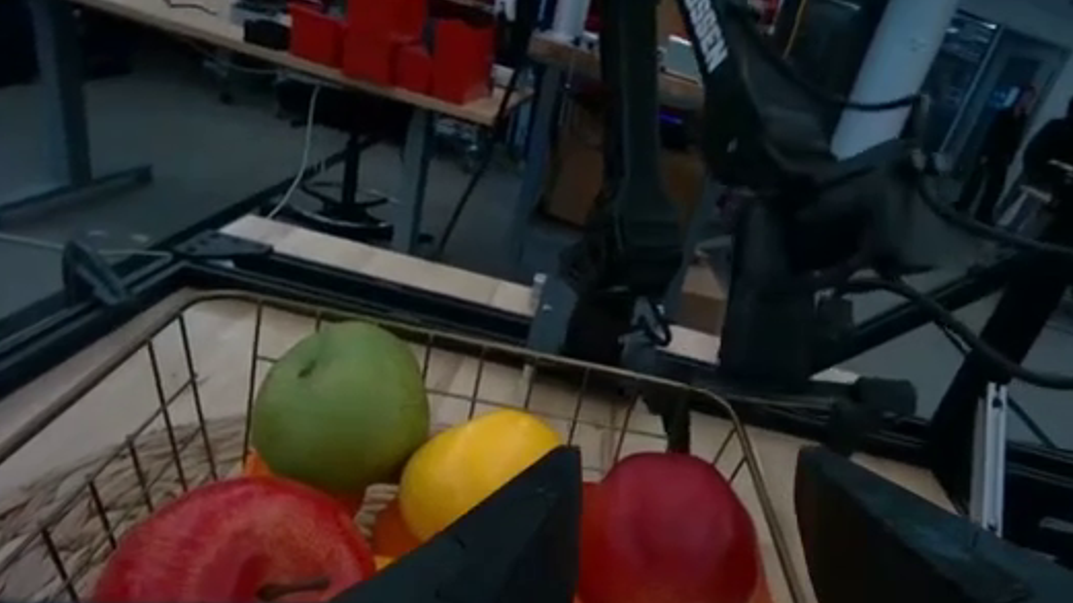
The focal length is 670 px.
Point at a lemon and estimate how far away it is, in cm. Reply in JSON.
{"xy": [482, 451], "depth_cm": 28.0}
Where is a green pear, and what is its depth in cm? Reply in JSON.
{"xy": [340, 416], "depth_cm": 27.9}
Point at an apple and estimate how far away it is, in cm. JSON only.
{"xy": [254, 542], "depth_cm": 19.6}
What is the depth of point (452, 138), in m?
3.61
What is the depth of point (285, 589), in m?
0.20
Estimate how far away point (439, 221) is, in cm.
298.4
